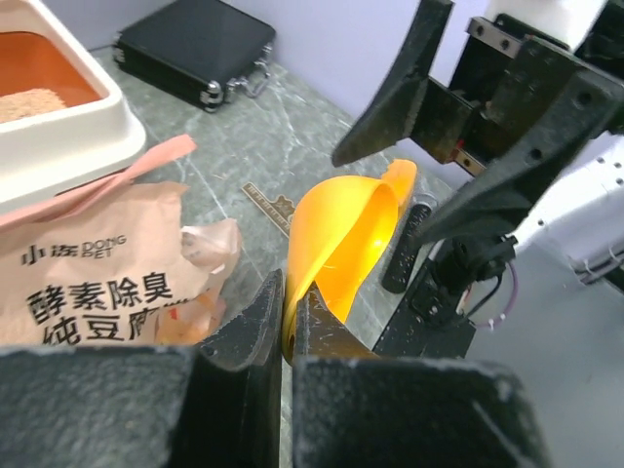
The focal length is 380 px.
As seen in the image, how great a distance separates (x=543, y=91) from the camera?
21.4cm

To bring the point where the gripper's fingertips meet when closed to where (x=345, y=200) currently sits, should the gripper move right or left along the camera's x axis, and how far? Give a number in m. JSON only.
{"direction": "right", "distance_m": 0.020}

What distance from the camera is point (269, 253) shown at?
576 millimetres

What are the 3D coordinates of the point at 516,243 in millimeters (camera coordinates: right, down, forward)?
(282, 9, 520)

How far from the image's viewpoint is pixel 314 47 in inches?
33.37

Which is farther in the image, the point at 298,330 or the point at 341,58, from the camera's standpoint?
the point at 341,58

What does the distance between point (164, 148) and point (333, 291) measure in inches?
7.09

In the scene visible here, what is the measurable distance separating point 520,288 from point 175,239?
0.64m

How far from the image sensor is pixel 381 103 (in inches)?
9.92

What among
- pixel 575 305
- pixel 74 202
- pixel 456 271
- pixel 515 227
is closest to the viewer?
pixel 74 202

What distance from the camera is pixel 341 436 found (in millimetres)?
30

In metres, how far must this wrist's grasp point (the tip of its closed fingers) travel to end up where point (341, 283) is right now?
0.05

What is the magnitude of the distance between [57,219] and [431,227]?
0.748 ft

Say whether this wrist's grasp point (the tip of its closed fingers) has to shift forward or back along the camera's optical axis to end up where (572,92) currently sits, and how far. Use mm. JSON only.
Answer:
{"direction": "forward", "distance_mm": 37}

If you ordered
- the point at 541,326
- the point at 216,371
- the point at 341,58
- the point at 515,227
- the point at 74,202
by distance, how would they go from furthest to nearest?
the point at 341,58, the point at 541,326, the point at 515,227, the point at 74,202, the point at 216,371

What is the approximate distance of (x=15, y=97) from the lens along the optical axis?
0.55 meters

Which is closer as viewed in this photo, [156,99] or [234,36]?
[156,99]

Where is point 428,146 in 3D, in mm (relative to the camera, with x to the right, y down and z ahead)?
(91, -69, 294)

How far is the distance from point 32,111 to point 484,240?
679 mm

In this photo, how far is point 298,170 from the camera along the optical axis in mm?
699

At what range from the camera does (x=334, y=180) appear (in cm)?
18.1

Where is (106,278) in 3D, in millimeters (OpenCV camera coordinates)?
(-150, 31, 278)

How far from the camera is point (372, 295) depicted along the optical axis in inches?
23.26

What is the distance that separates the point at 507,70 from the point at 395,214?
113 mm

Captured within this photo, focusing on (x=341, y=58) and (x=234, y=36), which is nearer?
(x=234, y=36)

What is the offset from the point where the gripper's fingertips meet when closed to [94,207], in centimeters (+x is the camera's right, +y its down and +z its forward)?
(-13.9, -3.7, 10.4)

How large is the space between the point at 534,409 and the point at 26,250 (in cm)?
65.6
